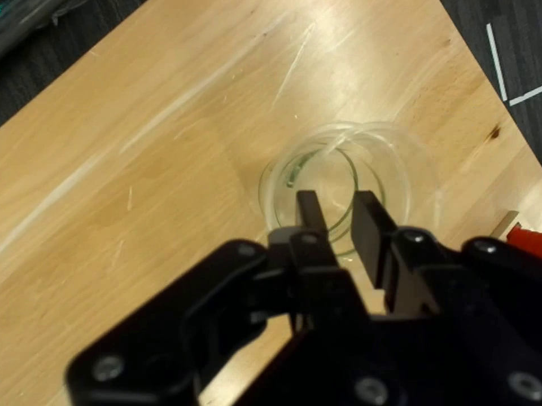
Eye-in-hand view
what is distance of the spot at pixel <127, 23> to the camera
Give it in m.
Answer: 0.315 m
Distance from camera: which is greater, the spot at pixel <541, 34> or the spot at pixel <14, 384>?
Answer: The spot at pixel <541, 34>
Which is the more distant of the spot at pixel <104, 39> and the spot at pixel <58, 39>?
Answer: The spot at pixel <58, 39>
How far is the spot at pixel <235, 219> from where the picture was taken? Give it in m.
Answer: 0.352 m
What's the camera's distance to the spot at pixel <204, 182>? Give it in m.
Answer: 0.342 m
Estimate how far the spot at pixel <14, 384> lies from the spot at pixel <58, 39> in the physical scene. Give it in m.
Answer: 0.966 m
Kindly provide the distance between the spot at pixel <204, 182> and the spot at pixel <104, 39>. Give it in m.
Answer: 0.131 m
